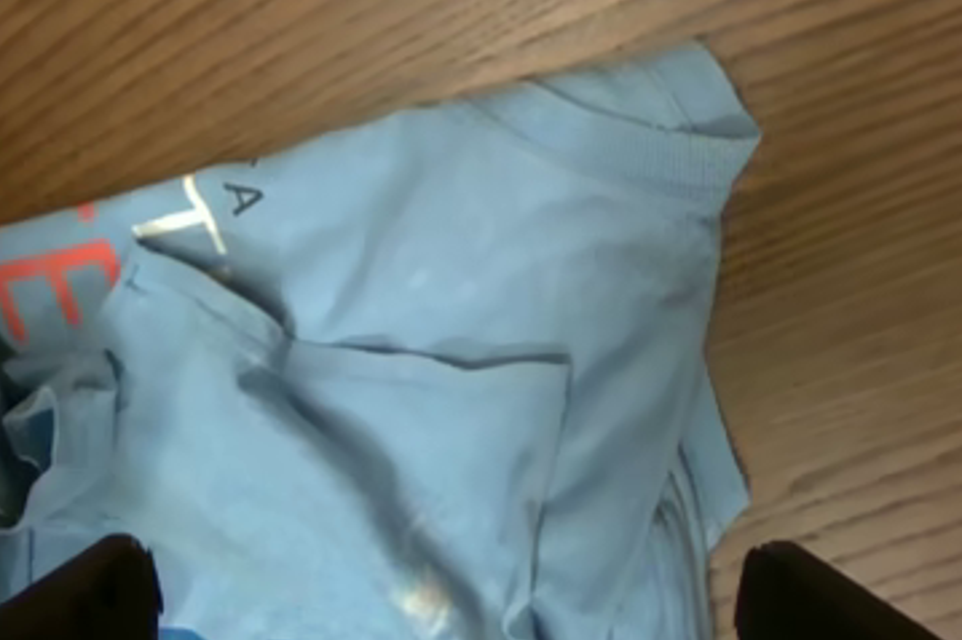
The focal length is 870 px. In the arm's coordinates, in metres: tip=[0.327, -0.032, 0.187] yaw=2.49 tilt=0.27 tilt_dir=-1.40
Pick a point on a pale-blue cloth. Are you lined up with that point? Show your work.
Pale-blue cloth: pixel (325, 365)
Where the gripper would land: (564, 242)
Offset right in the picture ≈ -0.080 m
Offset up in the picture ≈ -0.048 m
Picture right, in the arm's axes = (cos(yaw), sin(yaw)) = (cos(2.49), sin(2.49)) = (-0.795, 0.606)
Picture up, in the arm's axes = (-sin(yaw), cos(yaw)) = (-0.606, -0.795)
Move = offset right * picture right + offset up * picture up = -0.080 * (-0.795, 0.606) + (-0.048) * (-0.606, -0.795) = (0.093, -0.010) m
Target = tip + move = (0.327, -0.032) + (0.093, -0.010) = (0.420, -0.042) m
Distance to move = sqrt(0.093^2 + (-0.010)^2) = 0.094 m
Lined up (within 0.02 m)? 0.094 >= 0.02, so no
